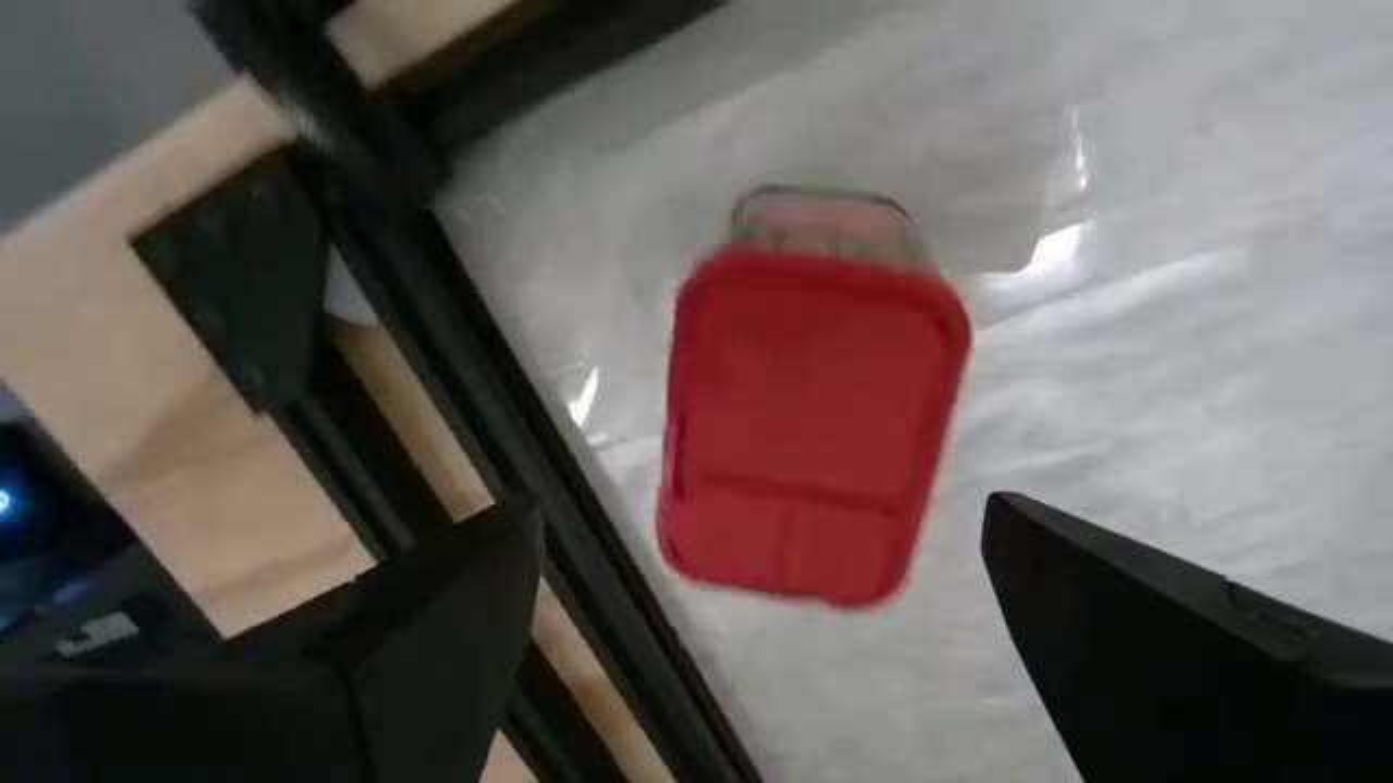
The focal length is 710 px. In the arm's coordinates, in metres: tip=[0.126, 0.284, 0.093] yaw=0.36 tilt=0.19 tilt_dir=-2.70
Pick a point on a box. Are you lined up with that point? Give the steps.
Box: at (810, 418)
Spot straight below the gripper: (776, 479)
Offset right in the picture ≈ 0.006 m
Offset up in the picture ≈ 0.012 m
Picture right, in the arm's axes = (cos(yaw), sin(yaw)) = (cos(0.36), sin(0.36)) = (0.936, 0.352)
Picture up, in the arm's axes = (-sin(yaw), cos(yaw)) = (-0.352, 0.936)
Move = offset right · picture right + offset up · picture up = 0.006 · (0.936, 0.352) + 0.012 · (-0.352, 0.936) = (0.001, 0.013) m
Goal = tip + move = (0.126, 0.284) + (0.001, 0.013) = (0.127, 0.297) m
Length of the move = √(0.001² + 0.013²) = 0.013 m
Lined up (within 0.02 m)? 0.013 < 0.02, so yes
